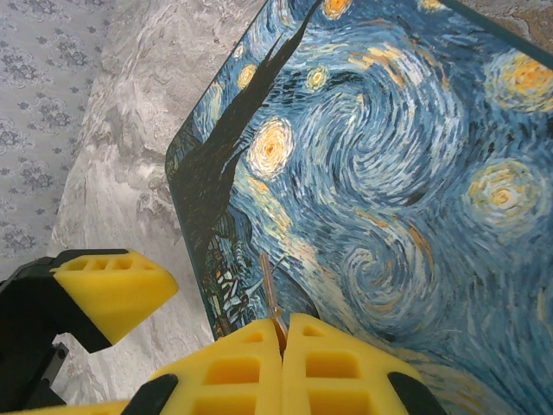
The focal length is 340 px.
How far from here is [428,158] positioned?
8.4 cm

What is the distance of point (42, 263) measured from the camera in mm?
189

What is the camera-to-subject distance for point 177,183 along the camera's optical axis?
6.53 inches

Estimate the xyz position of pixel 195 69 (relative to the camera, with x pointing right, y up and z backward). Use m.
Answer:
(-0.081, 0.137, -0.334)

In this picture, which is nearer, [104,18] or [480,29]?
[480,29]

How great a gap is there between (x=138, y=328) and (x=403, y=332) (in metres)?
0.296

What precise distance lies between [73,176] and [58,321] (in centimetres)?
43.3

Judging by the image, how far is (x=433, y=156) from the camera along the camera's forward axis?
0.083 meters

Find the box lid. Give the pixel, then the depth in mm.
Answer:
[389,173], 91 mm

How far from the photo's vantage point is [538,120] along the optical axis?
0.069 metres

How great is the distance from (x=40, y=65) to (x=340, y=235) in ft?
2.262

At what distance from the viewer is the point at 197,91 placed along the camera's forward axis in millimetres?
323

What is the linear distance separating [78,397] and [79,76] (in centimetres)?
53.6

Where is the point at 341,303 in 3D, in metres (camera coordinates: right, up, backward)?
(0.018, -0.026, -0.093)

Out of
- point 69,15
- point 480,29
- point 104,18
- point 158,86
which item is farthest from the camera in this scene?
point 104,18

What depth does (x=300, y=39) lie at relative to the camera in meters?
0.123

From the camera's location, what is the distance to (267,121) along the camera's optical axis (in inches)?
5.03

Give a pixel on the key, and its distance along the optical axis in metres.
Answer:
(270, 290), 0.110 metres

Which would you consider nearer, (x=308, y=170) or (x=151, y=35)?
(x=308, y=170)
